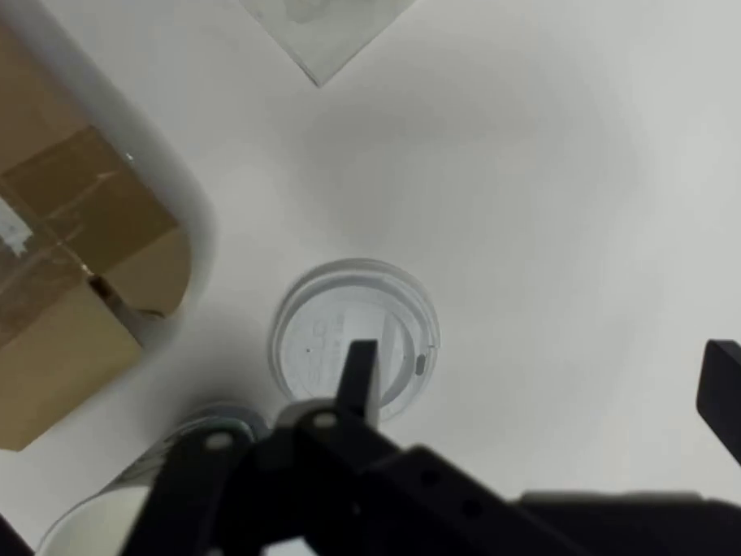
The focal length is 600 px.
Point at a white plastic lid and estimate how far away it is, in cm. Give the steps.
Location: (357, 299)
Endpoints: (277, 317), (436, 352)
Size in pixels = √((436 − 277)² + (352 − 317)²) = 163 px
Actual size ≈ 8.6 cm
Depth = focal length × actual size / size in pixels = 600 × 8.6 / 163 = 31.7 cm
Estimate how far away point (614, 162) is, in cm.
30.4
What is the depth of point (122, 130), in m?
0.279
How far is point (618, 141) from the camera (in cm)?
30.1
